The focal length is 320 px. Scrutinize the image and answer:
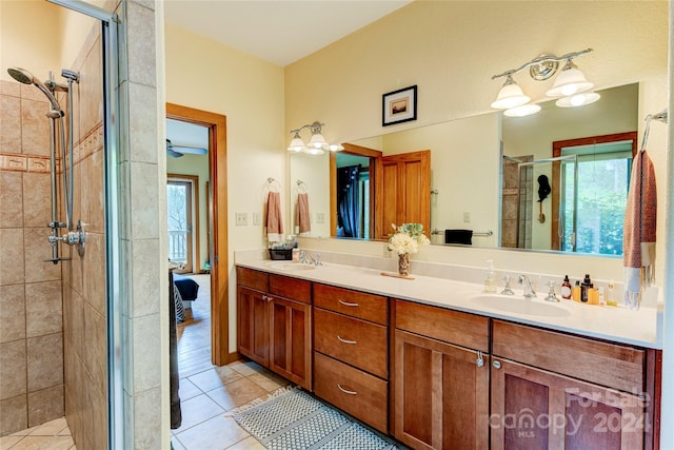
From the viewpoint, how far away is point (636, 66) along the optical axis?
1480 millimetres

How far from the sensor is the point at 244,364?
9.26 feet

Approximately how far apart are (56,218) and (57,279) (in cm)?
40

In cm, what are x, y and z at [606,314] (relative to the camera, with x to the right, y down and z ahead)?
(114, 38, 137)

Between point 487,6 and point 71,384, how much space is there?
3214 millimetres

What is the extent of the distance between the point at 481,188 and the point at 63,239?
236cm

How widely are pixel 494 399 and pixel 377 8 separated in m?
2.52

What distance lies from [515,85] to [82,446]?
113 inches

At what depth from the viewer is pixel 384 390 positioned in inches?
69.2

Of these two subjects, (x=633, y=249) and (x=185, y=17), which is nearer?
(x=633, y=249)

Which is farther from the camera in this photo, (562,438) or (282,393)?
(282,393)

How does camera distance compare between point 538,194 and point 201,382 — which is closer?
point 538,194

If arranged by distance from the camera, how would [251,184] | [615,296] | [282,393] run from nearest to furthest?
[615,296] < [282,393] < [251,184]

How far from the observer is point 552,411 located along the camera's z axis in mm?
1233

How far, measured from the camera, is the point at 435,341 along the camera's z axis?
1.56 m

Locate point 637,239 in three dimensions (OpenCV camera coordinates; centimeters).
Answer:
(110, 5, 119)

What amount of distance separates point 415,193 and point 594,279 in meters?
1.12

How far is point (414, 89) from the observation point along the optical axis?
7.44 ft

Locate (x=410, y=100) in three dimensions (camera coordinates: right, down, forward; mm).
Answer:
(519, -881, 2297)

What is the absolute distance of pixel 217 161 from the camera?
9.03 ft

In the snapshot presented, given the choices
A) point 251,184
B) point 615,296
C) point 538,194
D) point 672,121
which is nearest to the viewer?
point 672,121

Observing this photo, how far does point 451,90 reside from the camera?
6.85ft

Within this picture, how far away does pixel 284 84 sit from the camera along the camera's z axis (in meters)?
3.25
